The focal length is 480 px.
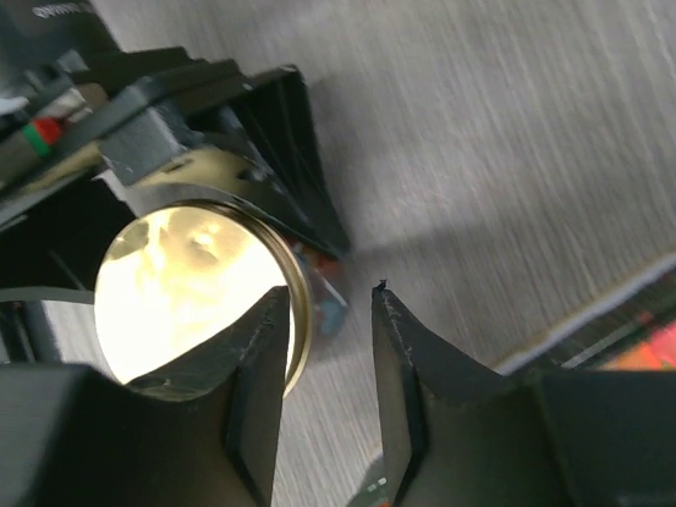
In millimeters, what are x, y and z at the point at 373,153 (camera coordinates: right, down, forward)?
(16, -44, 211)

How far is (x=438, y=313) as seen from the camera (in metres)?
0.21

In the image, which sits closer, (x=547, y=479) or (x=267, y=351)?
(x=547, y=479)

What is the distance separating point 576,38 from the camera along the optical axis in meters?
0.18

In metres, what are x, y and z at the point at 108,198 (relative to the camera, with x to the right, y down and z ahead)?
(-0.105, -0.025, 0.217)

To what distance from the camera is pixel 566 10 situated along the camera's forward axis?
18.2 centimetres

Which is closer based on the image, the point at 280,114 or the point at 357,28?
the point at 280,114

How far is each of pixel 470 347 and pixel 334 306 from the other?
0.06 metres

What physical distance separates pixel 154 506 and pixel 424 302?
0.565ft

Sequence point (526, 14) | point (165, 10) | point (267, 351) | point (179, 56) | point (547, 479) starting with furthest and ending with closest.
point (165, 10) → point (526, 14) → point (179, 56) → point (267, 351) → point (547, 479)

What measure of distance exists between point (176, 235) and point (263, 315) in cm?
6.6

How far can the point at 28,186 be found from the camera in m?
0.11

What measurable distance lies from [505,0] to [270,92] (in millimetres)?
103

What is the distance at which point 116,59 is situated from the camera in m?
0.13

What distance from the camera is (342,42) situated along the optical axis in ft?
0.69

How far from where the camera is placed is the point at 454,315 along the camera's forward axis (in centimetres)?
20.9

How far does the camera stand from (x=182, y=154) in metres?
0.10

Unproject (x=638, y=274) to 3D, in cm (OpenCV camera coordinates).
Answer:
(11.6, 0.8, 18.3)

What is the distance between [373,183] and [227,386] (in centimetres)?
15.3

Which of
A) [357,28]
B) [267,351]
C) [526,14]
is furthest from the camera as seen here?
[357,28]

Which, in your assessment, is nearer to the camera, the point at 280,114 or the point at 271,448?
the point at 271,448

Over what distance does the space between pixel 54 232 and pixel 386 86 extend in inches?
5.90

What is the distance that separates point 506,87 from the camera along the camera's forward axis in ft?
0.63
